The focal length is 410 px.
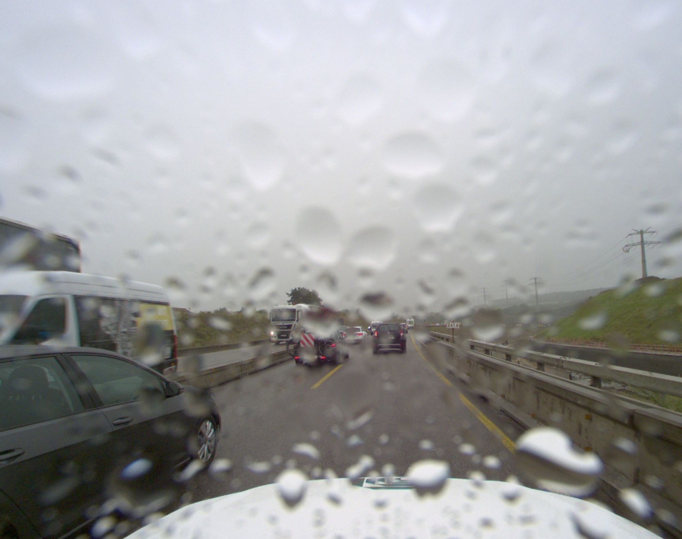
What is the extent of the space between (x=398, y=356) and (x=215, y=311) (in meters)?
42.2

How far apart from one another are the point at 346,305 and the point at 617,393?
11004 mm

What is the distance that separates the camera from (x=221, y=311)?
55.9 m

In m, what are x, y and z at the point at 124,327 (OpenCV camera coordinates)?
(-4.36, 1.22, 8.71)

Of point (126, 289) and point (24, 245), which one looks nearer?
point (126, 289)

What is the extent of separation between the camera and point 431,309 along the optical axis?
16655 mm

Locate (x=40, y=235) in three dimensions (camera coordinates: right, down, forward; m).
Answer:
(-7.21, -0.74, 10.86)

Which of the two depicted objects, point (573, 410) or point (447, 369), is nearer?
point (573, 410)

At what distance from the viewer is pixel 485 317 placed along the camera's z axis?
15997 millimetres

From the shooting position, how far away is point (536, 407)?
5.10 metres

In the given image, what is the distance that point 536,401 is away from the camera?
5.12 metres

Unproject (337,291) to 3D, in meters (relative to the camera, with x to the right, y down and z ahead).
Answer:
(-0.05, 0.82, 14.71)

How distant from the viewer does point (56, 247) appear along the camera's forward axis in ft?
37.2

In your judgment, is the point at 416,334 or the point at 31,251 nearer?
the point at 31,251

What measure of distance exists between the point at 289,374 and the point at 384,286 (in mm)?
7632

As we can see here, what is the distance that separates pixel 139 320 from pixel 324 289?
262 inches

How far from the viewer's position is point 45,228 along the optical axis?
10.9m

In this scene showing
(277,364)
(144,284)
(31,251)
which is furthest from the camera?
(277,364)

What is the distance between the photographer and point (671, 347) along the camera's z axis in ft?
190

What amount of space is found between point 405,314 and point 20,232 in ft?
40.1

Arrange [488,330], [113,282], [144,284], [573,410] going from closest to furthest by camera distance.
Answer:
[573,410] < [113,282] < [144,284] < [488,330]

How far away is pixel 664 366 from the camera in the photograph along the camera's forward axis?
55.5m

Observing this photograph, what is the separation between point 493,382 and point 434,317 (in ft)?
30.9
